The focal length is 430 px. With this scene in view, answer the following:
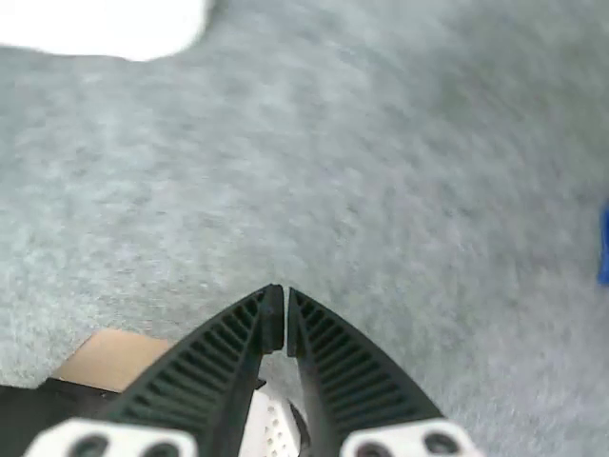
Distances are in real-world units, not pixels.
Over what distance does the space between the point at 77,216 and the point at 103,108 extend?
0.06m

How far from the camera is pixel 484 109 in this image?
0.19m

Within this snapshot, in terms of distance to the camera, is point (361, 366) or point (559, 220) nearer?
point (361, 366)

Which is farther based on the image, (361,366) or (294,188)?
(294,188)

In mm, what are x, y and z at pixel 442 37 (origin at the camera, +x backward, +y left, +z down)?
(-178, -53, -79)

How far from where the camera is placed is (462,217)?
0.21m

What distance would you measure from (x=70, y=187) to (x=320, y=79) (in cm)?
13.2

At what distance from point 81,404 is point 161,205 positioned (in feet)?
0.52

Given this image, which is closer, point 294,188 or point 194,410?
point 194,410

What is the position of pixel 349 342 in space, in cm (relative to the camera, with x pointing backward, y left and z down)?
(-10.8, -0.9, 2.8)

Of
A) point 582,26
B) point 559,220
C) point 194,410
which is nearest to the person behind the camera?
point 194,410

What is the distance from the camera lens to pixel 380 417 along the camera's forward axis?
83 mm

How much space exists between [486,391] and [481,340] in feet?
0.12

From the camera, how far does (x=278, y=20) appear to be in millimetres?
177

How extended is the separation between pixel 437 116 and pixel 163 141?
12.6 cm

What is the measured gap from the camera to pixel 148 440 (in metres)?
0.07

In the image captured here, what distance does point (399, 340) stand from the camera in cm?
23.9

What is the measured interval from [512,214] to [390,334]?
0.09 meters

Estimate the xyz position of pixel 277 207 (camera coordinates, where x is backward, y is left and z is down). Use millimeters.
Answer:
(-212, 18, -11)

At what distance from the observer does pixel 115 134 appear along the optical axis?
19.9 cm

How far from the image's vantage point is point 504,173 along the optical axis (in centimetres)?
20.3

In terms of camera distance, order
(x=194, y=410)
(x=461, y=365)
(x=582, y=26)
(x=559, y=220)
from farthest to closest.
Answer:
(x=461, y=365) > (x=559, y=220) > (x=582, y=26) > (x=194, y=410)

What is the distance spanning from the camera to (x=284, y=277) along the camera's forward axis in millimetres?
225
